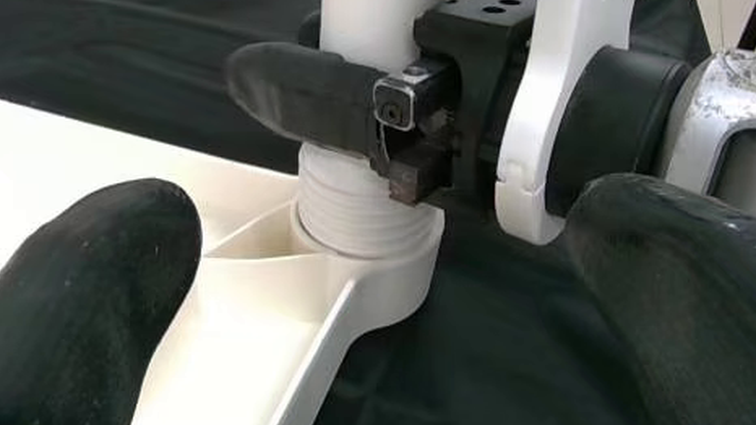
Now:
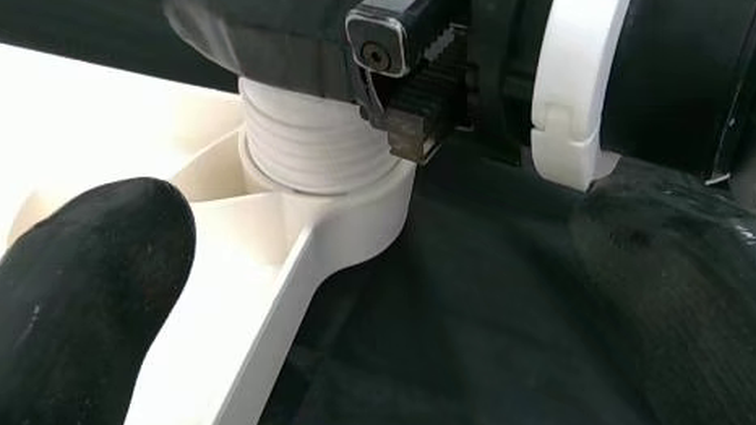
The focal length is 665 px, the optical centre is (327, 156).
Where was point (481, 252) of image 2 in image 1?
[503, 313]
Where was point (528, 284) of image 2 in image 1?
[545, 342]
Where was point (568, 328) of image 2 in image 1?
[581, 379]
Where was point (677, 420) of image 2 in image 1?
on the gripper
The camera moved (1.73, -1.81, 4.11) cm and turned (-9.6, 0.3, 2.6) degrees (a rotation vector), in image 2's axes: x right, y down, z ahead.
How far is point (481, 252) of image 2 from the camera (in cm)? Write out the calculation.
Same point in image 1: (503, 313)
Lens distortion: small
Corrected for the turn = (503, 313) rotated by (9.6, -0.3, -2.6) degrees = (499, 191)
Disparity in y = 191 − 252 = -61 px
Pixels from centre = 191 − 156 = 35 px
Depth = (focal length × move down − pixels from centre × move ahead) / disparity = (665 × (-1.81) − 35 × 4.11) / (-61) = (-1203.65 − 143.85) / (-61) = -1347.5 / (-61) = 22.1 cm
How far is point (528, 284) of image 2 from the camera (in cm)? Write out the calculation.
Same point in image 1: (545, 342)
Lens distortion: small
Corrected for the turn = (545, 342) rotated by (9.6, -0.3, -2.6) degrees = (540, 216)
Disparity in y = 216 − 284 = -68 px
Pixels from centre = 216 − 156 = 60 px
Depth = (focal length × move down − pixels from centre × move ahead) / disparity = (665 × (-1.81) − 60 × 4.11) / (-68) = (-1203.65 − 246.6) / (-68) = -1450.25 / (-68) = 21.3 cm
